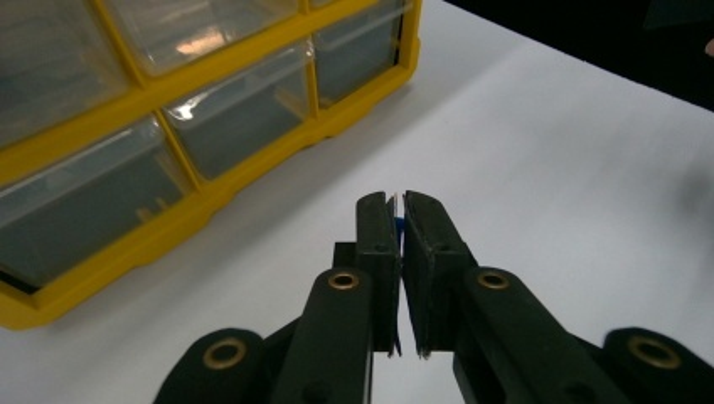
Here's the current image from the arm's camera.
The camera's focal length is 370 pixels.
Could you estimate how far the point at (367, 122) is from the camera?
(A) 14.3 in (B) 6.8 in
A

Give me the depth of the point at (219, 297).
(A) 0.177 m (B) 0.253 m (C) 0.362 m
B

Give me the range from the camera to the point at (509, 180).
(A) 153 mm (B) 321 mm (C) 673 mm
B

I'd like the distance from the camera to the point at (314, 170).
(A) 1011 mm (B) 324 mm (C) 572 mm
B

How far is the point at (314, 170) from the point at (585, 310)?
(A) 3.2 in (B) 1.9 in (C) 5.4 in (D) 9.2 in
D

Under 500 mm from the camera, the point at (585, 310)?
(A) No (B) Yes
B

